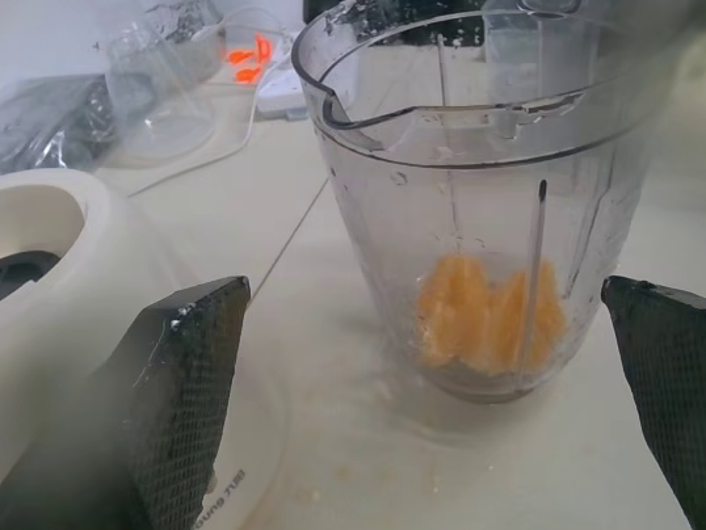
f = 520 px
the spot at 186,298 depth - 8.1 centimetres
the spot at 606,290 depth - 9.6 centimetres
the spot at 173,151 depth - 49.5 centimetres
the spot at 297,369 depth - 29.3 centimetres
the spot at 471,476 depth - 22.9 centimetres
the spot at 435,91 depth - 23.0 centimetres
